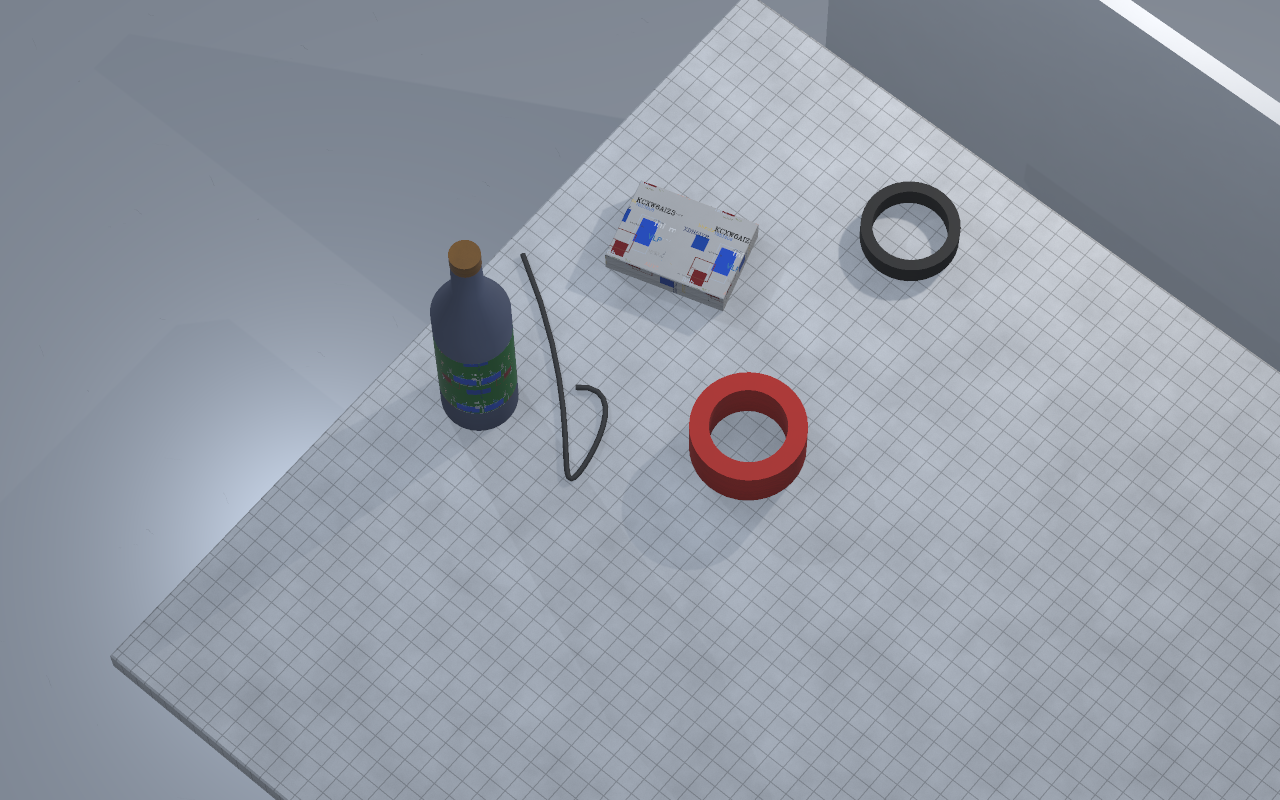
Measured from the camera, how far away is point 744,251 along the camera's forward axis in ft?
12.653

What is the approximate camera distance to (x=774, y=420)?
12.497 feet

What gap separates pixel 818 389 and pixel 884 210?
0.208m

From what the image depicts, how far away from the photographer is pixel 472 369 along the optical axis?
368.2 centimetres

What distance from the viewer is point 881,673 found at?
369.8 cm

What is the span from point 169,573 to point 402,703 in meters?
0.784

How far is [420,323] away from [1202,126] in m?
1.042

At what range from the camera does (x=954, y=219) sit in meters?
3.874

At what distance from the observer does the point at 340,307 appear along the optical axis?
454.6 centimetres

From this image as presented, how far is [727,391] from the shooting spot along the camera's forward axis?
12.371ft

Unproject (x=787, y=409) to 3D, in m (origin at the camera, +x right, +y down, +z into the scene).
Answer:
(0.141, 0.009, 3.762)

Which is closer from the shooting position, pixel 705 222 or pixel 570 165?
pixel 705 222

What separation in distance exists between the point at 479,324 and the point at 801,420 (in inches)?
13.50

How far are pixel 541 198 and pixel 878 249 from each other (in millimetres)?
826

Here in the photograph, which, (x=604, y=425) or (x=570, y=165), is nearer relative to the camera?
(x=604, y=425)

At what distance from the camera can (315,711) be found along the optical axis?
3687 mm

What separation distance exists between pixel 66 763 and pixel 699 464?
94.5cm

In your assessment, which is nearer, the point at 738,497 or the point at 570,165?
the point at 738,497

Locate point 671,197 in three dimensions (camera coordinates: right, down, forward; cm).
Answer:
(3.1, -20.0, 388.3)

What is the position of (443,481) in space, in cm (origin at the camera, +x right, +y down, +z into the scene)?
(-19.0, 7.9, 378.6)

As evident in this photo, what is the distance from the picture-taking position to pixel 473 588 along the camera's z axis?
3.739 m
